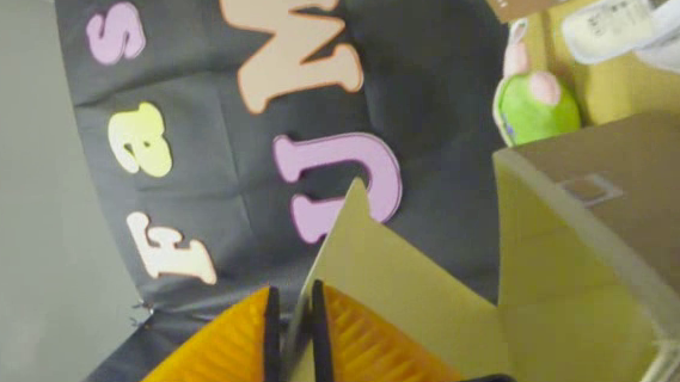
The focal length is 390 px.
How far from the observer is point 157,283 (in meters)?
1.303

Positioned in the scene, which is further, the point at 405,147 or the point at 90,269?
the point at 90,269

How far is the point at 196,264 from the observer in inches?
48.05

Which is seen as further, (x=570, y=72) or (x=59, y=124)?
(x=59, y=124)

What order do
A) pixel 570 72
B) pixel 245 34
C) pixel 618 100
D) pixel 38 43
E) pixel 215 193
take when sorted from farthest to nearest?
pixel 38 43 > pixel 215 193 > pixel 245 34 > pixel 570 72 > pixel 618 100

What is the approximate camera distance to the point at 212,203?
1.119 meters

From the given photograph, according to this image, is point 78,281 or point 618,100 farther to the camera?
point 78,281

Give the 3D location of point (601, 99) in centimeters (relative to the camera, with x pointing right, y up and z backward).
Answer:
(32.7, 11.2, -39.2)

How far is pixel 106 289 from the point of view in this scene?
1651 millimetres

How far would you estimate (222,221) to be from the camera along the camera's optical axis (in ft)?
3.719

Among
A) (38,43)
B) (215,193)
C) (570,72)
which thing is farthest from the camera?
(38,43)

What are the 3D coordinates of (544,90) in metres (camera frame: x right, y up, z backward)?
(0.255, 0.131, -0.421)

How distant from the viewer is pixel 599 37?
207 millimetres

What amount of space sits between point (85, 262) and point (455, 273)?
168.7 cm

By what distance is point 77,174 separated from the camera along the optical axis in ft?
5.399

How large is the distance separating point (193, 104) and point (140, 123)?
209mm

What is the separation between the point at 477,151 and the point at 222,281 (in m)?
0.894

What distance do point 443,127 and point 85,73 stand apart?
1121 millimetres

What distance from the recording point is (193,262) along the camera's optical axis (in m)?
1.222

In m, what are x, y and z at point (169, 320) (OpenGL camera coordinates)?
(-0.586, -0.554, -1.240)

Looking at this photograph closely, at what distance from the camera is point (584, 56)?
0.222 m

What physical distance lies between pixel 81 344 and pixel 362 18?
2.055 meters

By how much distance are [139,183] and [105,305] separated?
1.007 meters
